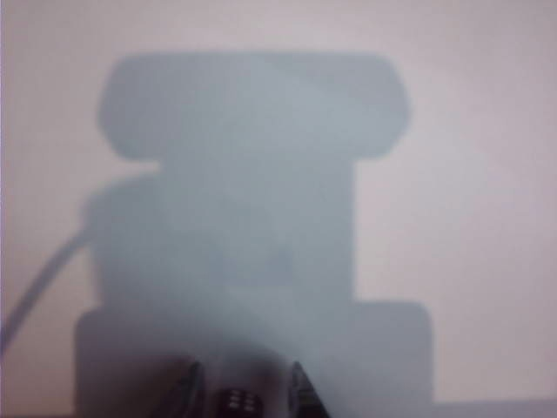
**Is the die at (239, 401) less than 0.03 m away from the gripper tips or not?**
Yes

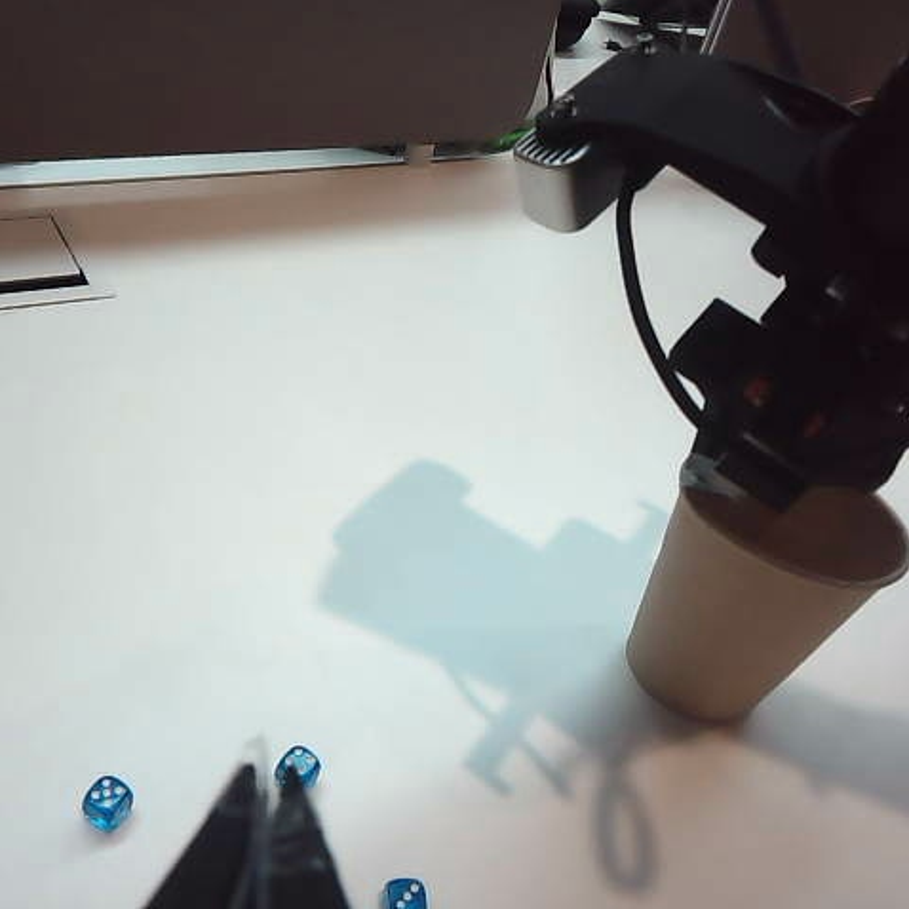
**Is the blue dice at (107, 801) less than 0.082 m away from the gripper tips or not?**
No

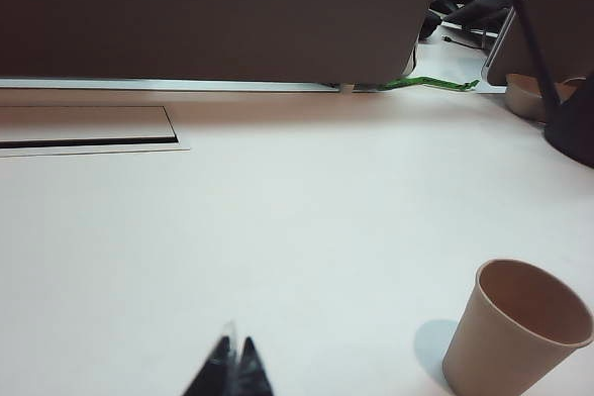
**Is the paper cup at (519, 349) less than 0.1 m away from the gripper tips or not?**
No

